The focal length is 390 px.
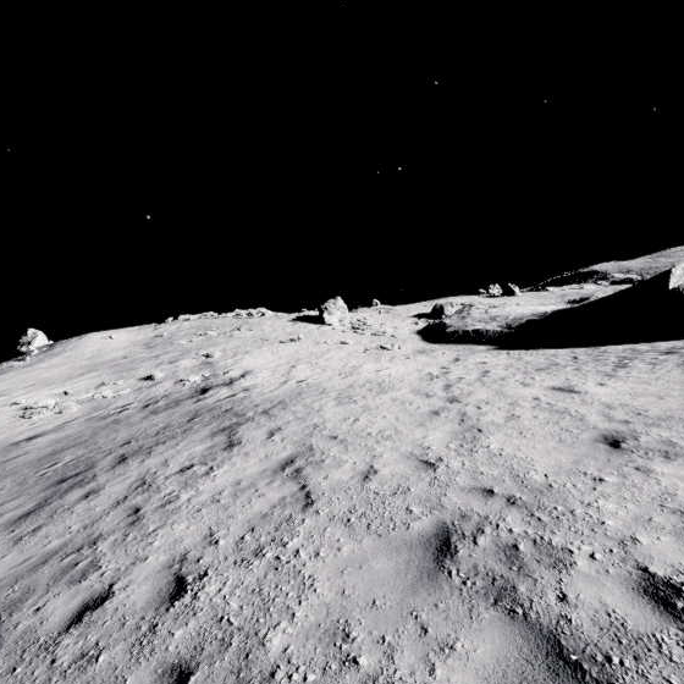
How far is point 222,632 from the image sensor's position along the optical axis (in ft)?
12.4

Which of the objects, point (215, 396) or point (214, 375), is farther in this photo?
point (214, 375)

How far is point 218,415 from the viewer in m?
13.2

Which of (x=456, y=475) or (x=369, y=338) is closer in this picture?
(x=456, y=475)

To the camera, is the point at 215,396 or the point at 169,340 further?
the point at 169,340

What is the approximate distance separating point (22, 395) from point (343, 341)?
21578mm

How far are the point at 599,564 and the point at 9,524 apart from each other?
9.61 meters

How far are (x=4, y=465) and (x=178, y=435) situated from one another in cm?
575

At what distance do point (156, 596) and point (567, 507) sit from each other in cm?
494

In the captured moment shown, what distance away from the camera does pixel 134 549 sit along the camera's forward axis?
5600mm

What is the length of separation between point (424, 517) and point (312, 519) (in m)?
1.59

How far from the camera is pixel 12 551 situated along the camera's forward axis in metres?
6.32

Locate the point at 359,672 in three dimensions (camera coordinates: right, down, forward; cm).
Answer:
(14, 259, 308)

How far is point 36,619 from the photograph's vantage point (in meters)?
4.54

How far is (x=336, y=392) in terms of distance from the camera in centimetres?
1478

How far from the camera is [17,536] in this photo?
22.4ft

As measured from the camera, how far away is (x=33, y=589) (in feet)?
16.9

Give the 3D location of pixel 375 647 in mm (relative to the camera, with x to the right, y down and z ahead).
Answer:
(278, 2552, 3272)

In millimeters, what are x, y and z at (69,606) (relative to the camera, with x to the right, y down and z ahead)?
(-3262, 3163, 4652)

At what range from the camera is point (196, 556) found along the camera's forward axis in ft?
16.9

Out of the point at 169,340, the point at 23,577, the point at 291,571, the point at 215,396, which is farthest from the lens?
the point at 169,340

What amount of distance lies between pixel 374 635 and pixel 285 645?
2.63 ft

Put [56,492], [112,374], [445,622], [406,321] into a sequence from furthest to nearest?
1. [406,321]
2. [112,374]
3. [56,492]
4. [445,622]
